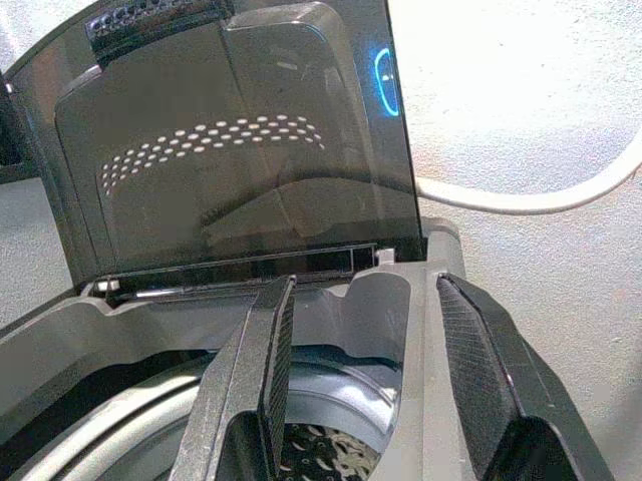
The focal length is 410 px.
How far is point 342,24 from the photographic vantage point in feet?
1.089

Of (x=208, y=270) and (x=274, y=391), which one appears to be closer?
(x=274, y=391)

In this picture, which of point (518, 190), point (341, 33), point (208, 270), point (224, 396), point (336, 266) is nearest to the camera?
point (224, 396)

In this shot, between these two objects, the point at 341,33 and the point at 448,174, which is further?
the point at 448,174

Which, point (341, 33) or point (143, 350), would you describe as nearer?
point (341, 33)

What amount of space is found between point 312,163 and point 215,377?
0.324m

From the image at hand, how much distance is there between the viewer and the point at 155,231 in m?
0.467

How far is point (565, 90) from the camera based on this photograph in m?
0.454

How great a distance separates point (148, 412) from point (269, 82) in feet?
1.327

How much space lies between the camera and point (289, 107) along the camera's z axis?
371mm

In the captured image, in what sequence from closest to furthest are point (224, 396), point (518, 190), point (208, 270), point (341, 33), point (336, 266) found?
point (224, 396)
point (341, 33)
point (336, 266)
point (208, 270)
point (518, 190)

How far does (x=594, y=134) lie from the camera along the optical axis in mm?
459

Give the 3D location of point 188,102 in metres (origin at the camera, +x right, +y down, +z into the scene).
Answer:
(-0.132, -0.129, 0.399)

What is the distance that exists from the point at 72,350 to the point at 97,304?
0.187ft

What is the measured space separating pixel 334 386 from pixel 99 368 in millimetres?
276

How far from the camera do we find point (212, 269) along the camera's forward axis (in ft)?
1.412

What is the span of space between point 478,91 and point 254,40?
0.273 meters

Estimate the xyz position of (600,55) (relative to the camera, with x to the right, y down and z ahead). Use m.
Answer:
(0.300, -0.192, 0.436)

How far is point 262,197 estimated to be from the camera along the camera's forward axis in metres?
0.416

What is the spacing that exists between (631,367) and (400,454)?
51.8cm

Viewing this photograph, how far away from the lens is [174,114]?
0.409 metres

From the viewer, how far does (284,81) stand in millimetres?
364

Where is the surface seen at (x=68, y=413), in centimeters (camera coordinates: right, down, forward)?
(-28.3, 20.2, 44.9)
